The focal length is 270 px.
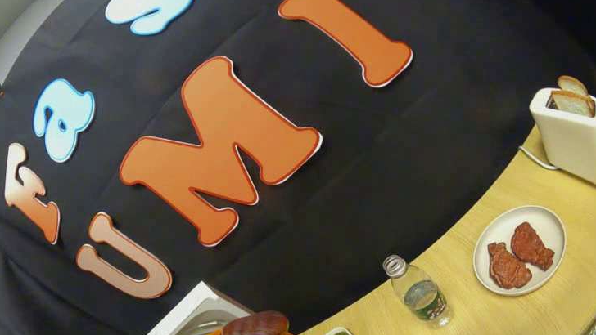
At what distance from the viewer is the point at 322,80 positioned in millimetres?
499

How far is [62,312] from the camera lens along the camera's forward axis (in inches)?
18.92

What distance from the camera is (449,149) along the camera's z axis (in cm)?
54.3

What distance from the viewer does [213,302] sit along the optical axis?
0.231 m

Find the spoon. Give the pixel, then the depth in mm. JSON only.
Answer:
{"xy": [253, 332], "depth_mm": 89}

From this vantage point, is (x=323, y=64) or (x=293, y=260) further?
(x=293, y=260)

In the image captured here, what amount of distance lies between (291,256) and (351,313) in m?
0.240

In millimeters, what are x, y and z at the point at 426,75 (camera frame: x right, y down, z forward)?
(297, -244, 507)

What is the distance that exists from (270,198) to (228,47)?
0.366 meters

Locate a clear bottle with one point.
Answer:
[422, 297]

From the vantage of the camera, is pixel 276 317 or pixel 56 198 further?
pixel 56 198

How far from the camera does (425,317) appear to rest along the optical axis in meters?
0.334

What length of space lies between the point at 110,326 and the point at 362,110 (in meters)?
1.097

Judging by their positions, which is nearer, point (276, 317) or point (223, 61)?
point (276, 317)

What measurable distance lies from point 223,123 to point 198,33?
23.9 cm

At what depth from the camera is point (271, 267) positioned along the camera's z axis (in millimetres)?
562

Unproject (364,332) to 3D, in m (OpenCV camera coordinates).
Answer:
(0.176, 0.405, 0.467)

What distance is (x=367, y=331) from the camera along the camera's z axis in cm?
46.7

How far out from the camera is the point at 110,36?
0.433 meters
